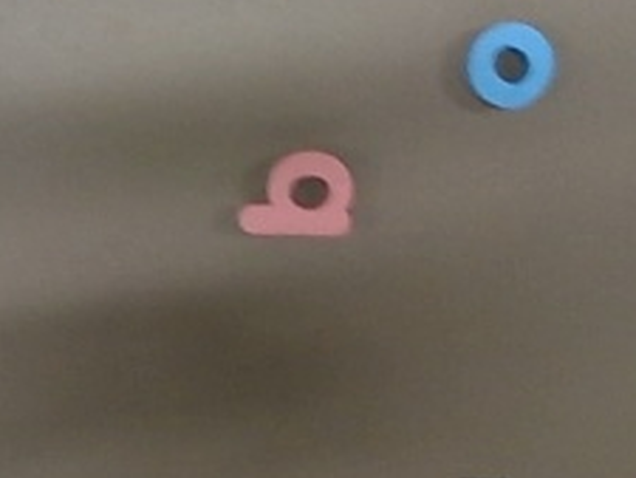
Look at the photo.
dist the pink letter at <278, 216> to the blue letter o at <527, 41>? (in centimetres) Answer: 9 centimetres
